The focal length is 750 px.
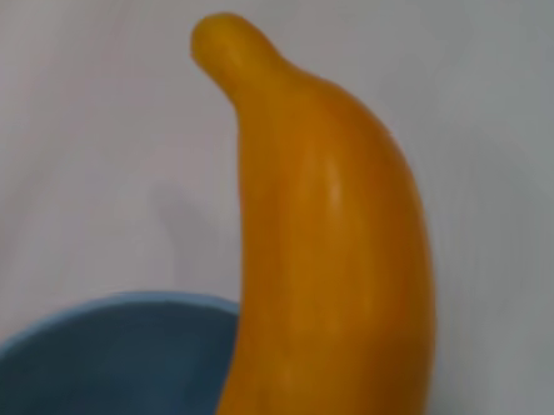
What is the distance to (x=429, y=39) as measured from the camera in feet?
0.95

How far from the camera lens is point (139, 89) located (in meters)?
0.31

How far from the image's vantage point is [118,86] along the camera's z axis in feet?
1.02

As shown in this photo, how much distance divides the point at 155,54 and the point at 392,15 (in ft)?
0.32

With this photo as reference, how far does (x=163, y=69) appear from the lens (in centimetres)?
31.0

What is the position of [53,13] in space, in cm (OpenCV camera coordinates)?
(-10.1, -8.8, 33.8)

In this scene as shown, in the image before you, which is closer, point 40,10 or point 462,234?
point 462,234

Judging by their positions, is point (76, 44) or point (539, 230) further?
point (76, 44)

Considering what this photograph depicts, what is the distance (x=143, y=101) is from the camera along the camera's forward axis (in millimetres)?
305

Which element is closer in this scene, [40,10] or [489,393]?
[489,393]

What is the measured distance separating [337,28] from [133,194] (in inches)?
4.08

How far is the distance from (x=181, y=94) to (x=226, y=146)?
0.03 m

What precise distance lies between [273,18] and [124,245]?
0.369 feet

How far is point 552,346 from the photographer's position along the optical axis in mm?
231

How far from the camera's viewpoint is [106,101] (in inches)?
12.17

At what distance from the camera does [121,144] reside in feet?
0.98

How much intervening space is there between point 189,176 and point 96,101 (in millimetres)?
59

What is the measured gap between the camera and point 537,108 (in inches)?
10.50

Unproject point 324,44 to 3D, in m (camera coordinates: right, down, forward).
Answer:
(0.019, -0.064, 0.298)

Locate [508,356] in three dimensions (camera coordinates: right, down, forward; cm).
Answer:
(7.0, 4.5, 23.3)

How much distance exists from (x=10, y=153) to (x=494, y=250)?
0.19m
